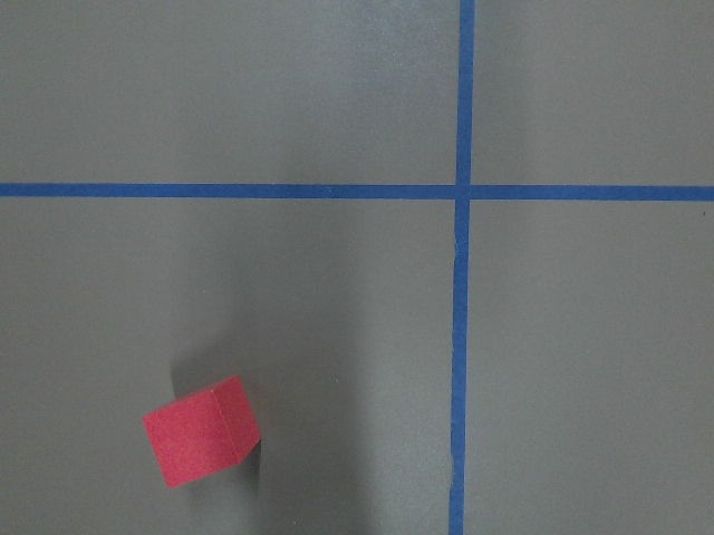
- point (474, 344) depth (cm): 36.3
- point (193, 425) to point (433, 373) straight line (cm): 16.4
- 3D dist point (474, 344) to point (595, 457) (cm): 11.4
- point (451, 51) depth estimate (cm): 36.1
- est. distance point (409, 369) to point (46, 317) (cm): 27.3
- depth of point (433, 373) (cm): 36.5
